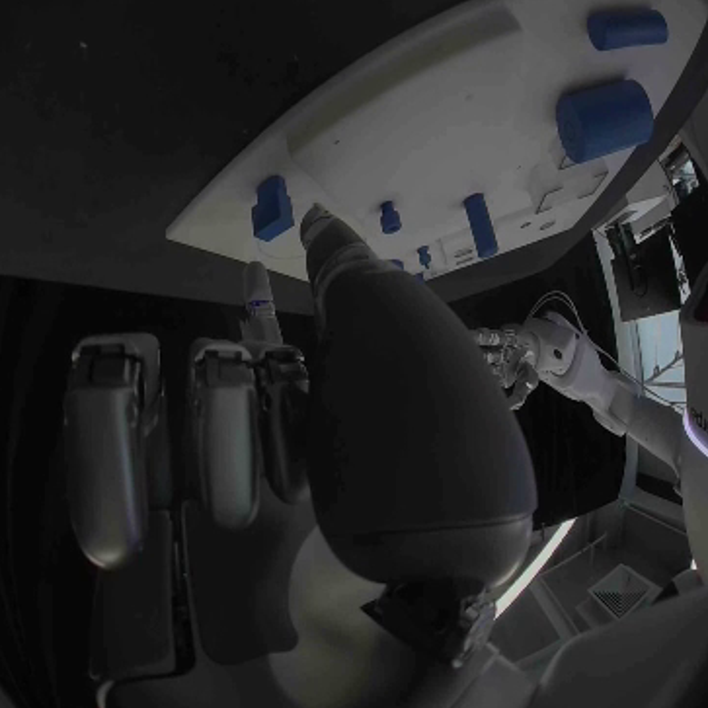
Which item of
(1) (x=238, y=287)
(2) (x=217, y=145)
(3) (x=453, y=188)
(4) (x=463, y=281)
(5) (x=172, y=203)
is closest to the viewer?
(2) (x=217, y=145)

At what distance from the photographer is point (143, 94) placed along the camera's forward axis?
63 mm

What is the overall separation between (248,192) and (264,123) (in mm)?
40

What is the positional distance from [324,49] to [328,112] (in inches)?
0.91

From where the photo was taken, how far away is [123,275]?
0.572 feet

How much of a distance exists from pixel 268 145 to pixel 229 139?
22 millimetres

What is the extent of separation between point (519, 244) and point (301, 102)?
1.279 ft

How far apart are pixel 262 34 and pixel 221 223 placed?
11.2cm

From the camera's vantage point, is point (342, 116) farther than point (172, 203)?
No

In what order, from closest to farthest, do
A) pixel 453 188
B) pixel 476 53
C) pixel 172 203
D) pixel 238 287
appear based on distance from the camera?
pixel 476 53 → pixel 172 203 → pixel 453 188 → pixel 238 287

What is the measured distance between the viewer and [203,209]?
137 mm

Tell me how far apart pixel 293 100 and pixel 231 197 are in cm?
6.4

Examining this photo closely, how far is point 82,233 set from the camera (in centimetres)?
10.9

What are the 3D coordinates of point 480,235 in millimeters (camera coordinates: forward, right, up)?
(174, 95, 67)

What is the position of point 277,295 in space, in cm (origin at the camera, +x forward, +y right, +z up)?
(36.0, -10.8, 6.7)

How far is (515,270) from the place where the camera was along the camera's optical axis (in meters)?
0.584

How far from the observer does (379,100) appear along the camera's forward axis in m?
0.089

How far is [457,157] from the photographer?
0.429ft

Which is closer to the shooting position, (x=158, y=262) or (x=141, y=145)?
(x=141, y=145)

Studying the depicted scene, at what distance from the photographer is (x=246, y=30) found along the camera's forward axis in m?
0.061

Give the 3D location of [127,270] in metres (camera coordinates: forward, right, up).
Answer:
(0.171, -0.200, 0.055)

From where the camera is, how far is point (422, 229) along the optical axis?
21.7 cm

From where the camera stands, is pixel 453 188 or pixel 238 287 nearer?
pixel 453 188
